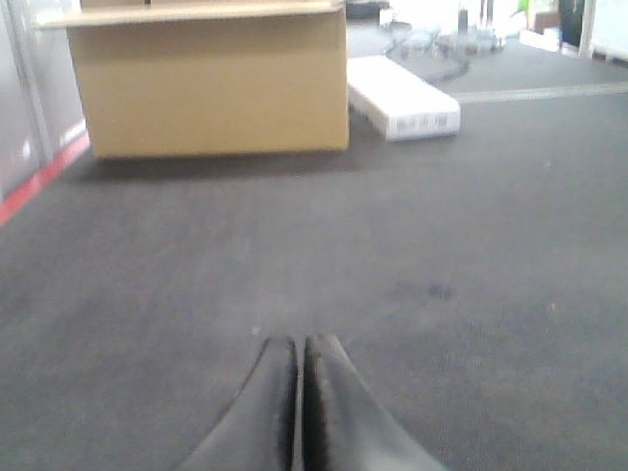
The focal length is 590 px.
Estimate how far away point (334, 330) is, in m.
0.542
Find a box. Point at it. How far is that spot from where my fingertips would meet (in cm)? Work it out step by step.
Where the fingertips would meet: at (299, 377), depth ≈ 12.0 cm
Box: at (212, 77), depth ≈ 99.7 cm
Ahead = object depth - fingertip depth = 99.7 - 12.0 = 87.7 cm
Right of the fingertips ≈ -14.3 cm
Down from the fingertips ≈ -28.4 cm
Straight-line distance = sqrt(ahead^2 + right^2 + down^2) = sqrt(87.7^2 + (-14.3)^2 + (-28.4)^2) = 93.3 cm
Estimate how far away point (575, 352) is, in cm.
49.4
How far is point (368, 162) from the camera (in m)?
0.978
